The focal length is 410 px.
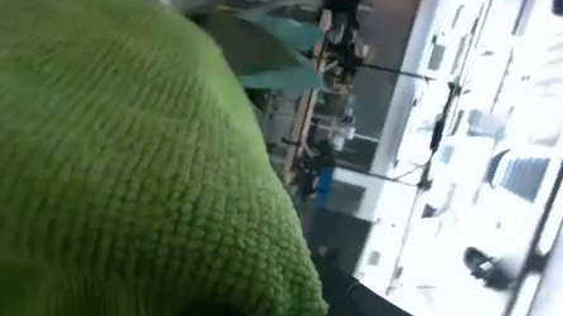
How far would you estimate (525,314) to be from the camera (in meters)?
3.216

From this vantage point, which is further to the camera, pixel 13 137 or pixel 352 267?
pixel 352 267

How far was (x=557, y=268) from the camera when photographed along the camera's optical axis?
310.2 centimetres

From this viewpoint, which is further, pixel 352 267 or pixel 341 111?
pixel 341 111

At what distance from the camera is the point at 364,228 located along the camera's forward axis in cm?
315.5

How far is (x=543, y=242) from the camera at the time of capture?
3.190 m

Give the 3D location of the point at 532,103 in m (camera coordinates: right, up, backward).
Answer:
(1.965, 0.420, -3.457)

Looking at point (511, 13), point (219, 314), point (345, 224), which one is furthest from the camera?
point (511, 13)

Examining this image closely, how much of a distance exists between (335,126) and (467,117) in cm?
112.5

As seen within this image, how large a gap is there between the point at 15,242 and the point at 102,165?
1.9cm

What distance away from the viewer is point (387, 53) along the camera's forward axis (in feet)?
11.649

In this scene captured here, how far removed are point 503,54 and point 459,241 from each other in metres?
1.588

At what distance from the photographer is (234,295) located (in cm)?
6.5

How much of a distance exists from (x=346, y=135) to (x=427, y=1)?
49.65 inches

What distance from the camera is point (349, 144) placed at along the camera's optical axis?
357.0 centimetres

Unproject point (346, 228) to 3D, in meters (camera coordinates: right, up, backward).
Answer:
(0.488, -0.539, -3.157)

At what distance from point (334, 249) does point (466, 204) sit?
1.335 m

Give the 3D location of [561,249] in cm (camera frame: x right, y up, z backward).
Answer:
(199.7, -66.7, -310.3)

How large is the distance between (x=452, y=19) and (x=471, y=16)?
150mm

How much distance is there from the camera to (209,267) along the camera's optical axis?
0.067 metres

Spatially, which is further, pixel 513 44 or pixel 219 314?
pixel 513 44

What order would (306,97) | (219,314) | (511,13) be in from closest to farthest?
(219,314) → (306,97) → (511,13)

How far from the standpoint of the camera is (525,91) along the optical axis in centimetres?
350.6
